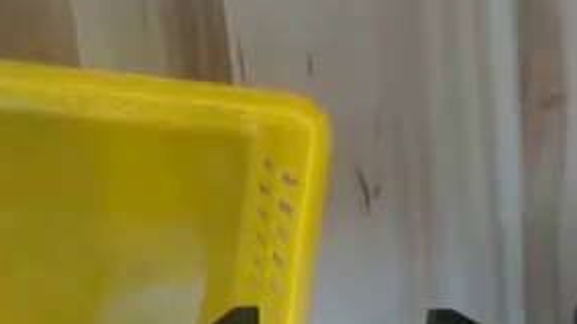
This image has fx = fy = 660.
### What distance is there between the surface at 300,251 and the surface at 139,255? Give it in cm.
7.4 cm

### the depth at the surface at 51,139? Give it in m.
0.200 m

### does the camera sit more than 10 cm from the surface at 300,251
Yep

